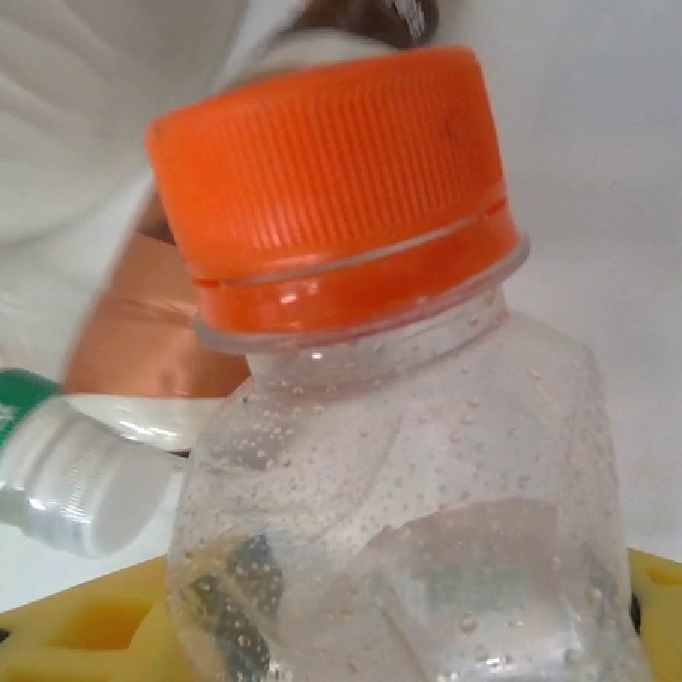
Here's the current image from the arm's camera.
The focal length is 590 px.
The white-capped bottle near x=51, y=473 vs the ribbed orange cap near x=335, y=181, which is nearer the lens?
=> That would be the ribbed orange cap.
